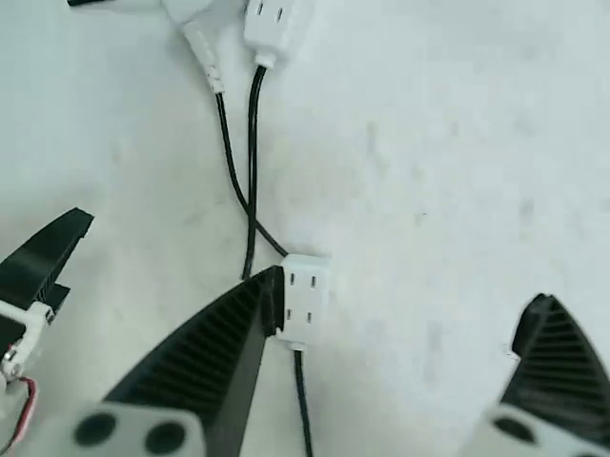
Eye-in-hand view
I need the depth offset of pixel 90,346 relative to pixel 402,159, please.
7.1cm.

Say the depth of the small white rectangular outlet socket at pixel 305,297.
26.4cm.

the depth at pixel 328,46?
24.6cm.

